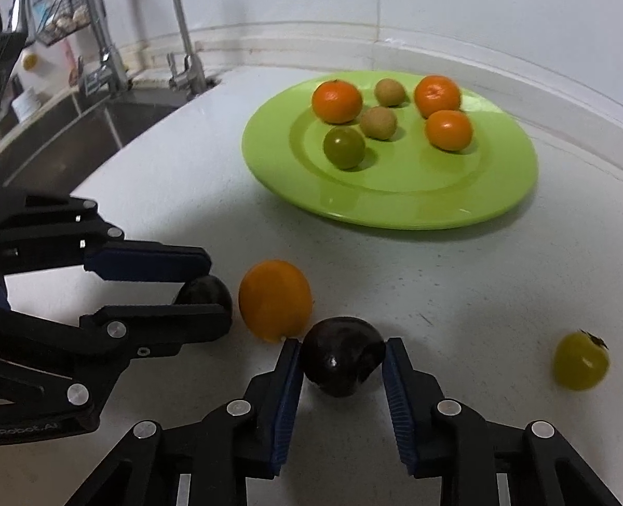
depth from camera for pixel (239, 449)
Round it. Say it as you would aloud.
seven centimetres
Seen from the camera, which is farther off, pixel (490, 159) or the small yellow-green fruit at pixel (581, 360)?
pixel (490, 159)
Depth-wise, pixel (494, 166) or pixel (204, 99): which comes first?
pixel (494, 166)
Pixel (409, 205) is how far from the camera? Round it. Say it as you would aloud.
seventeen centimetres
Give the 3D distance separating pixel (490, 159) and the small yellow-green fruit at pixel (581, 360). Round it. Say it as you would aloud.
fifteen centimetres
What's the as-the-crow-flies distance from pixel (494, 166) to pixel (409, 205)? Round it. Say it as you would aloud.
eight centimetres
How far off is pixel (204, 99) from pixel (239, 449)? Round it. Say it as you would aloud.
thirty-seven centimetres
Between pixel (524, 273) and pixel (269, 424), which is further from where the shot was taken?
pixel (524, 273)
